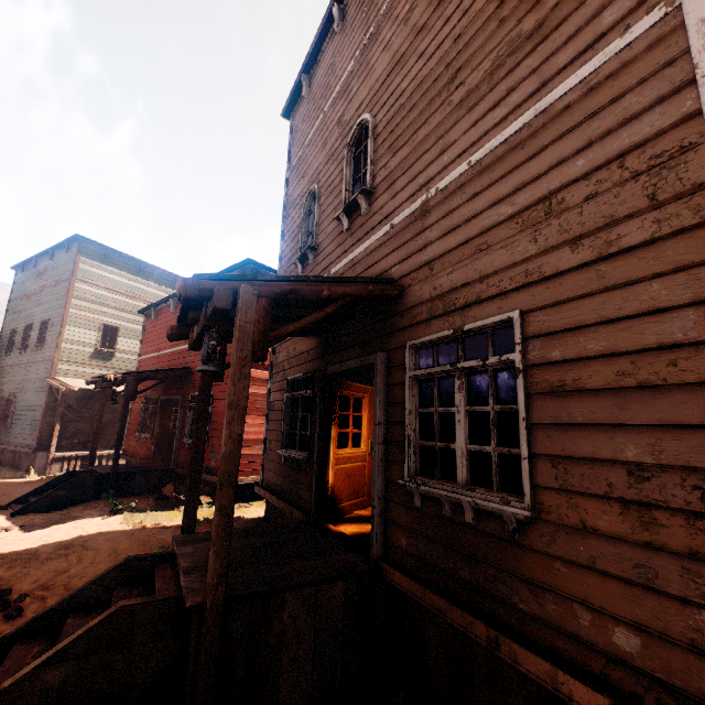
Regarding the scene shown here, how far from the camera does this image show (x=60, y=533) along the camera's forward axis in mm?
6887

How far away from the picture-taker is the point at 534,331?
8.70ft

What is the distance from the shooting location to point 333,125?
7.01 m

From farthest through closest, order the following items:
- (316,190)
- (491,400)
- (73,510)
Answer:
(73,510)
(316,190)
(491,400)

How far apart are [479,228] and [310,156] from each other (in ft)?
20.4

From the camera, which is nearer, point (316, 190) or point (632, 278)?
point (632, 278)

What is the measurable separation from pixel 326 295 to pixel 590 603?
311 centimetres

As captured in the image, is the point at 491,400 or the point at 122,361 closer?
the point at 491,400

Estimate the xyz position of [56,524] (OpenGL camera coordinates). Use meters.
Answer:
(-6.23, -3.63, -7.42)

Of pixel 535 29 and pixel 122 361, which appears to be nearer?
pixel 535 29

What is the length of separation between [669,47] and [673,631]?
129 inches

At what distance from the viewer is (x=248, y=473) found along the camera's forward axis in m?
9.74

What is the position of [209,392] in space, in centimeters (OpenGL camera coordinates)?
(-204, -57, -504)

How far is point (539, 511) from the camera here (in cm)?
244

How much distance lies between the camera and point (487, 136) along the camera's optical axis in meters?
3.36

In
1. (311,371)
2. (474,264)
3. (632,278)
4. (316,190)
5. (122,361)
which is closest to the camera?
(632,278)

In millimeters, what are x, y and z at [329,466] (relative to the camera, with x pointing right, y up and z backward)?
(-351, -1771, -5477)

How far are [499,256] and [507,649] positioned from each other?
115 inches

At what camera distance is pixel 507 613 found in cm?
256

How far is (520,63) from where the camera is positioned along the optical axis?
3.13 metres

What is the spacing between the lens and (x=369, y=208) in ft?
17.2

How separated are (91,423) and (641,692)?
21.0 metres

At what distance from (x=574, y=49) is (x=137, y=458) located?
51.1 ft
